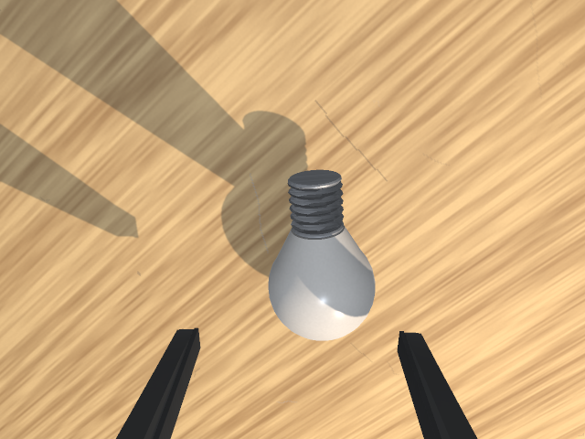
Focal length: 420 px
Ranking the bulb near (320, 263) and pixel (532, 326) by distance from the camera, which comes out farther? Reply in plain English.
pixel (532, 326)
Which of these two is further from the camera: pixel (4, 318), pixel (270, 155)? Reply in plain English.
Pixel (4, 318), I'd say.
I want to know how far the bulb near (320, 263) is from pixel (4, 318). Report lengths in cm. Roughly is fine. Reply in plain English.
Estimated: 13 centimetres.
